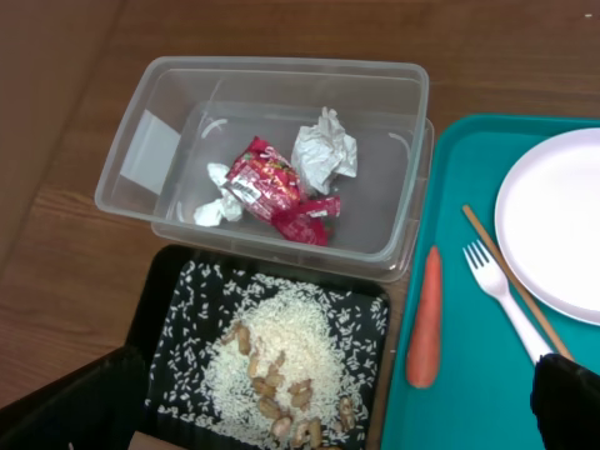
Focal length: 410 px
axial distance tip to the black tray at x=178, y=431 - 0.21 m
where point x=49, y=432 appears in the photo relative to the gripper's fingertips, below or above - below
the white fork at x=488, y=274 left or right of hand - right
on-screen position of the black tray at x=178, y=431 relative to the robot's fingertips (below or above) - below
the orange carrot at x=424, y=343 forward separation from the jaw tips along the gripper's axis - 0.21 m
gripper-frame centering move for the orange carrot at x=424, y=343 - right 0.07 m, then down 0.18 m
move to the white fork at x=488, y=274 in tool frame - right 0.14 m, then down 0.14 m, then forward 0.25 m
